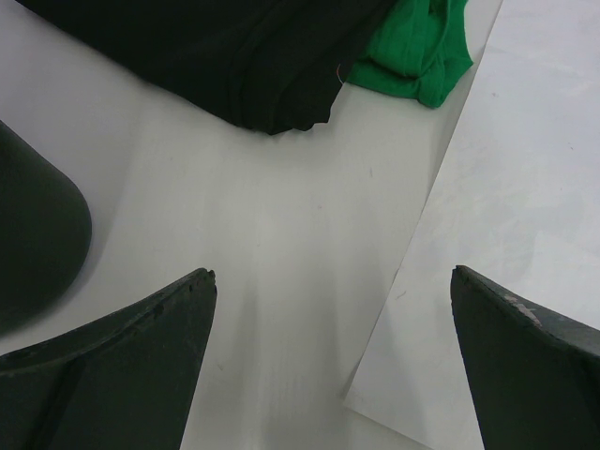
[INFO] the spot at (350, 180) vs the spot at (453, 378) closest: the spot at (453, 378)
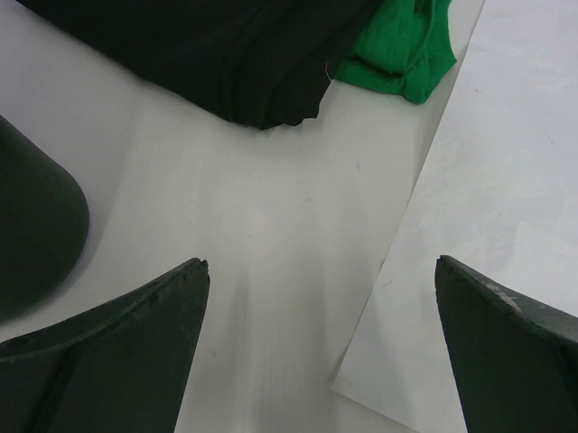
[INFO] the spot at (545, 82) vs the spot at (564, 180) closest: the spot at (564, 180)
